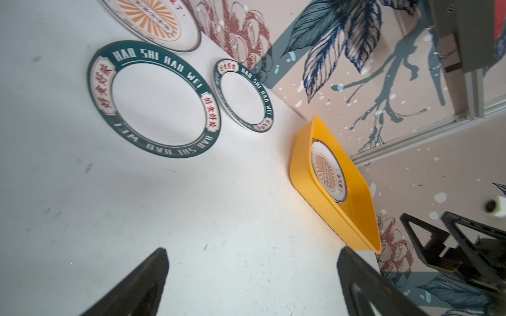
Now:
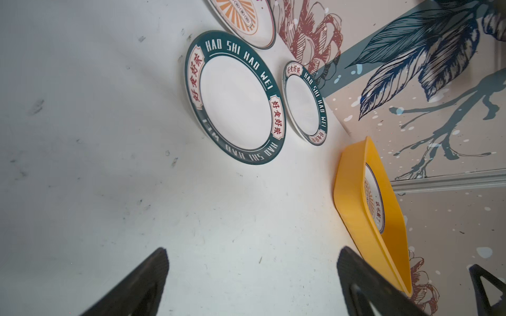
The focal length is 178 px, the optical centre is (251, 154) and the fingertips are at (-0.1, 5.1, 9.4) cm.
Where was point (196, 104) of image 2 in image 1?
[105, 110]
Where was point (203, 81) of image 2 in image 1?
[115, 89]
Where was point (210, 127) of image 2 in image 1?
[126, 129]
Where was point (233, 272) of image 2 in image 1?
[173, 263]
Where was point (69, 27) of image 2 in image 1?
out of view
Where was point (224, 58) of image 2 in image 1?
[142, 65]
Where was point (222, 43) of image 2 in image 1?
[135, 51]
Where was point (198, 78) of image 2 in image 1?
[109, 87]
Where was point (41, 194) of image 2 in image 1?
out of view
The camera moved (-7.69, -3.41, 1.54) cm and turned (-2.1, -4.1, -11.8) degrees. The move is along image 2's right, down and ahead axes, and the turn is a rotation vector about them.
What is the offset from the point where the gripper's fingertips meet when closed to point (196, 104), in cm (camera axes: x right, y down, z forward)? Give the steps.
In image 1: (105, 110)
Lens distortion: small
Corrected for the turn = (105, 110) rotated by (2.1, 4.1, 11.8) degrees = (135, 79)
Disparity in x = 135 - 196 = -61 px
Pixels from centre = 135 - 251 = -116 px
Depth = (focal length × move right - pixels from centre × move ahead) / disparity = (178 × (-7.69) - (-116) × 1.54) / (-61) = (-1368.82 - (-178.64)) / (-61) = -1190.18 / (-61) = 19.5 cm
Right of the camera ≈ -6.1 cm
Down from the camera ≈ -5.1 cm
From the fingertips = (right, down, depth) - fingertips = (-6.1, -5.1, 19.5) - (-0.1, 5.1, 9.4) = (-6.0, -10.2, 10.1) cm
If I closed now, would that point be between the fingertips? no
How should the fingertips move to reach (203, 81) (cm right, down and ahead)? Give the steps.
In image 1: (115, 89)
Lens distortion: small
Corrected for the turn = (115, 89) rotated by (2.1, 4.1, 11.8) degrees = (148, 60)
Disparity in x = 148 - 203 = -55 px
Pixels from centre = 148 - 251 = -103 px
Depth = (focal length × move right - pixels from centre × move ahead) / disparity = (178 × (-7.69) - (-103) × 1.54) / (-55) = (-1368.82 - (-158.62)) / (-55) = -1210.2 / (-55) = 22.0 cm
Right of the camera ≈ -6.1 cm
Down from the camera ≈ -8.4 cm
From the fingertips = (right, down, depth) - fingertips = (-6.1, -8.4, 22.0) - (-0.1, 5.1, 9.4) = (-6.0, -13.5, 12.6) cm
If I closed now, would that point be between the fingertips? no
